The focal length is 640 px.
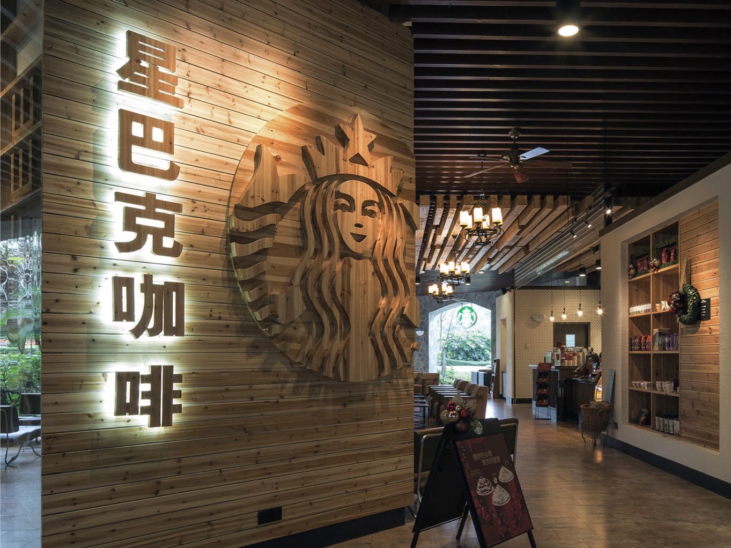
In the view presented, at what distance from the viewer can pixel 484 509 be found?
4430 millimetres

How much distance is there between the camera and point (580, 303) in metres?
19.7

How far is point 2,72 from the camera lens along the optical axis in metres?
3.36

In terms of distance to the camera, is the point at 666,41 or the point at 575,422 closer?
the point at 666,41

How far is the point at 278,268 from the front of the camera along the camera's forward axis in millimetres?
4551

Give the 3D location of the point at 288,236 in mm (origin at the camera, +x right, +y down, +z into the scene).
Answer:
(-562, -271, 4645)

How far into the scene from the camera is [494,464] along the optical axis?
4695mm

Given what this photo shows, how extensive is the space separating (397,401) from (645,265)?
5.23 meters

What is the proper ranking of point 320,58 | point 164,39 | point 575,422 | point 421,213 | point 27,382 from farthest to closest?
point 575,422, point 421,213, point 320,58, point 164,39, point 27,382

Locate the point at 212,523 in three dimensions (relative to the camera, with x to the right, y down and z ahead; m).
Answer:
(-1.00, 1.62, 4.14)

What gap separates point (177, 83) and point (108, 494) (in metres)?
2.52

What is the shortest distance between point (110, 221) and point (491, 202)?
293 inches

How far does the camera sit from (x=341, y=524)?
4.95m

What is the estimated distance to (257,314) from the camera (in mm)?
4375

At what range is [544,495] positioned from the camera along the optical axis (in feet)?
22.0

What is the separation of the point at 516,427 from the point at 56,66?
4591mm

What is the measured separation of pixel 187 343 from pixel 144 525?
1098 mm

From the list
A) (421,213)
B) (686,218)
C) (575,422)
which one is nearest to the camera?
(686,218)

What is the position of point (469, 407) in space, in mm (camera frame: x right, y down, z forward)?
(764, 983, 4684)

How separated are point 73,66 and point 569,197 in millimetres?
8802

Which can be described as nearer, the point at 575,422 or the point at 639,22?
the point at 639,22

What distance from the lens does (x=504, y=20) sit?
5500 mm

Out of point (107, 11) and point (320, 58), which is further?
point (320, 58)
